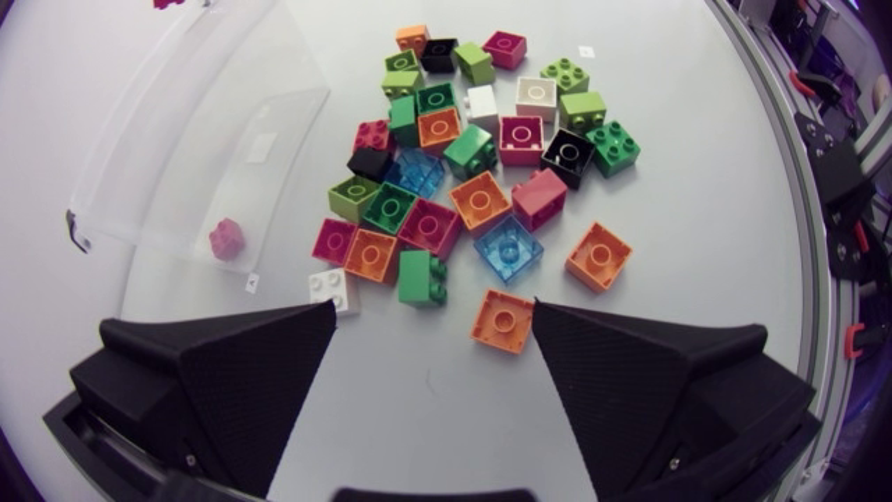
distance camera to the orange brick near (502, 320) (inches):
7.2
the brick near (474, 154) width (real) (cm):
3.6
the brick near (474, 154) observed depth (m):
0.207
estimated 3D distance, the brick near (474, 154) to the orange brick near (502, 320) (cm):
10.9
